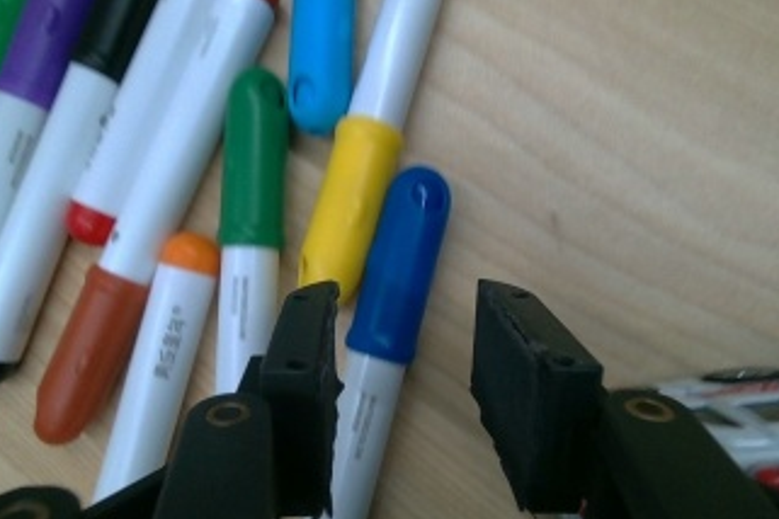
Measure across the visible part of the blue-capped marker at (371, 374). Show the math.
Actual size ≈ 1.3 cm
Edge pixels: (346, 368), (401, 382)
Size in the image = √((401 − 346)² + (382 − 368)²) = 57 px
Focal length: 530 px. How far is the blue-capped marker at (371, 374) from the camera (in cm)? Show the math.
Depth = focal length × actual size ÷ size in the image = 530 × 1.3 ÷ 57 = 12.1 cm
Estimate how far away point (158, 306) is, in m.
0.129
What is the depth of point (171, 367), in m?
0.129
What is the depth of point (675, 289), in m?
0.129
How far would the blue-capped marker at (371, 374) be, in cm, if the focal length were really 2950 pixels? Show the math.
Depth = focal length × actual size ÷ size in the image = 2950 × 1.3 ÷ 57 = 67.3 cm
